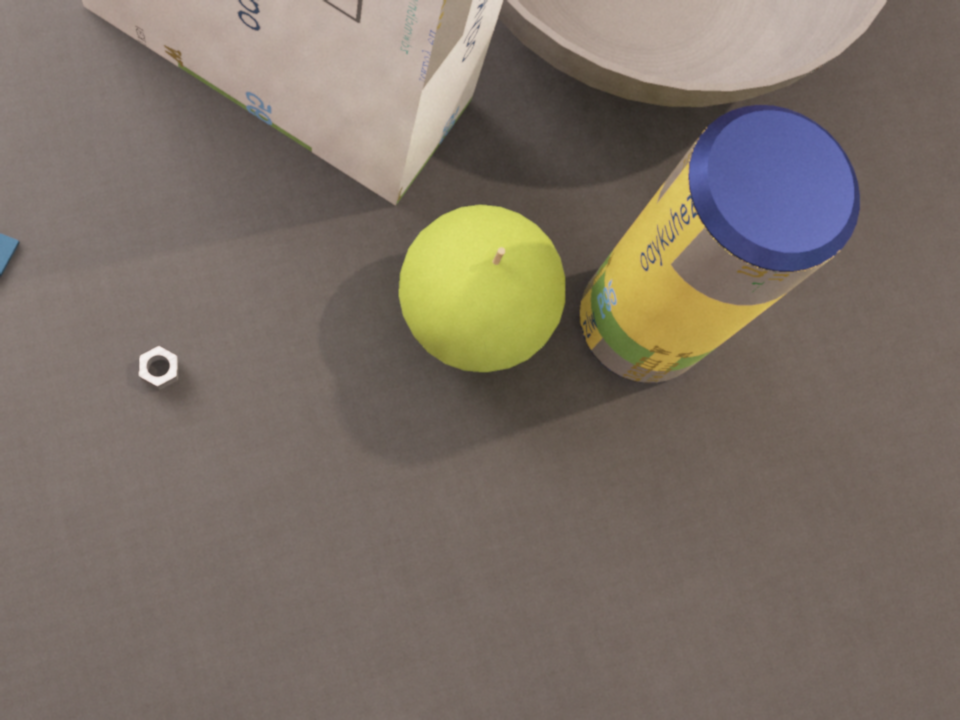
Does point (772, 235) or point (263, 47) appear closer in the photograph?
point (772, 235)

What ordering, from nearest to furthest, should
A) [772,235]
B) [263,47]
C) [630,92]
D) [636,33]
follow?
1. [772,235]
2. [263,47]
3. [630,92]
4. [636,33]

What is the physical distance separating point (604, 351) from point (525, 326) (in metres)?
0.050

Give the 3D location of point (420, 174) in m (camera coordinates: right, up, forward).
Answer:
(-0.024, 0.075, 0.448)

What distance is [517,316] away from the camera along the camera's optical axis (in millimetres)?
383

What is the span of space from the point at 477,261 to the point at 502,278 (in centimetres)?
1.0

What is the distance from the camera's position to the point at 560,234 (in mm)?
451

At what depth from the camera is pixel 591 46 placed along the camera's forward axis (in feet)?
1.547

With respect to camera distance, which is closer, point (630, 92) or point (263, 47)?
point (263, 47)

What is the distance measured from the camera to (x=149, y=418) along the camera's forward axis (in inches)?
15.86

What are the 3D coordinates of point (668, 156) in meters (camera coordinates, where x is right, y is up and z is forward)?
(0.080, 0.087, 0.470)

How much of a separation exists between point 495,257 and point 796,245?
0.345 feet

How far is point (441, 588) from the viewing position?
0.404 meters

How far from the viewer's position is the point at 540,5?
1.550ft

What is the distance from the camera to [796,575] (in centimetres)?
42.8

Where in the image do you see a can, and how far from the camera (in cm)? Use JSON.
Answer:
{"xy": [720, 242], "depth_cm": 31.5}

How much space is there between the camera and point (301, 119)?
42.2 centimetres

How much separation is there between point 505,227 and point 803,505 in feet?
0.542
